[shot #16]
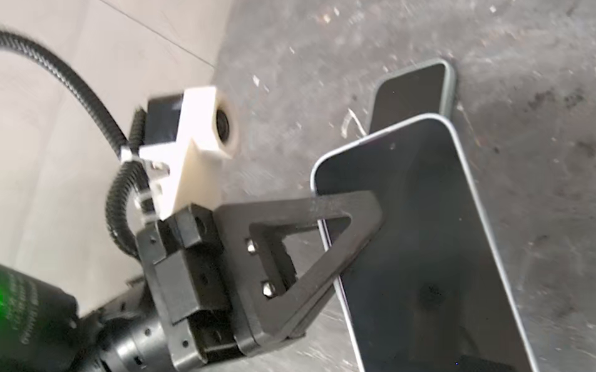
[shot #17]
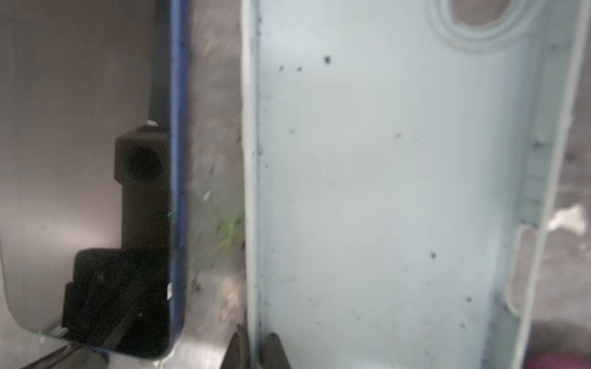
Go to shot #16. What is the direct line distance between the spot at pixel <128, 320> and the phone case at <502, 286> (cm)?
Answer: approx. 17.7 cm
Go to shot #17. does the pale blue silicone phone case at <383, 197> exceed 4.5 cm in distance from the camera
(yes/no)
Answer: yes
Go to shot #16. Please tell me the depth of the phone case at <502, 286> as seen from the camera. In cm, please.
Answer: approx. 17.6 cm
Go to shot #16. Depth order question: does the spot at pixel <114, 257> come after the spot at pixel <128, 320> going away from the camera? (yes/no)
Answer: yes
